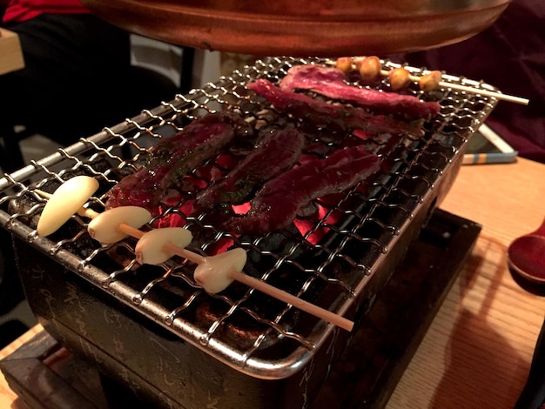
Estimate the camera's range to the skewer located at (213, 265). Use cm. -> Approximately 30 centimeters.
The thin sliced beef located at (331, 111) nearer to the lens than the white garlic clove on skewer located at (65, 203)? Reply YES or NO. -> NO
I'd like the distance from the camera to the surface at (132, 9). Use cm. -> About 26 centimeters from the camera.
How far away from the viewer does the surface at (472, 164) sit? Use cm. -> The depth is 61 centimeters.
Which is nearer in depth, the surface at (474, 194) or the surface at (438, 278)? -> The surface at (438, 278) is nearer the lens.
